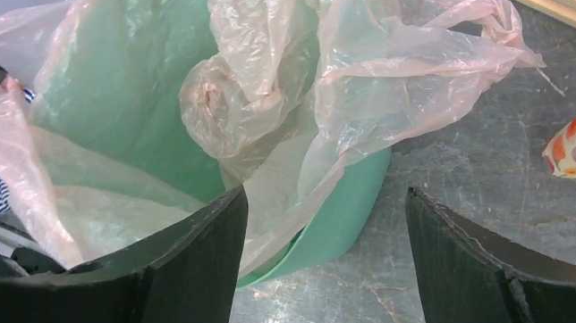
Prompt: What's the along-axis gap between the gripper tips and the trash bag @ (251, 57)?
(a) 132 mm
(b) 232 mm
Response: a

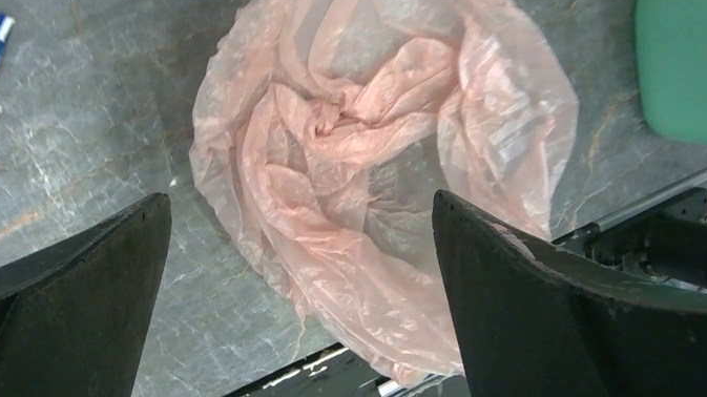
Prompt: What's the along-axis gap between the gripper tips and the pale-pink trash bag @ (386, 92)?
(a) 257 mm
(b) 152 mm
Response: b

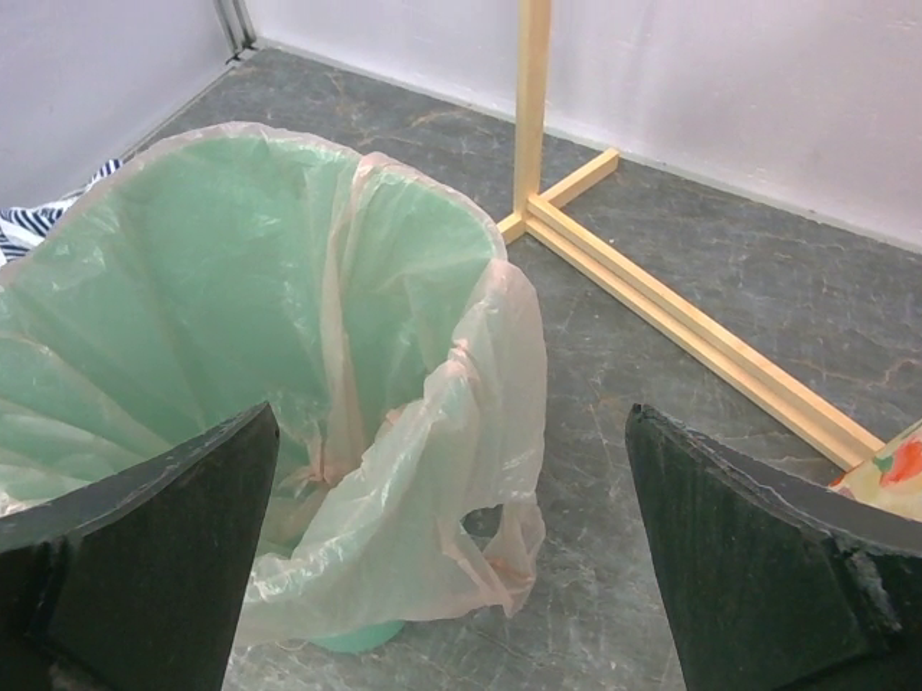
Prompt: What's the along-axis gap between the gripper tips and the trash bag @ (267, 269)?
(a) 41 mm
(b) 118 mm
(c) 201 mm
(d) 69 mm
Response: c

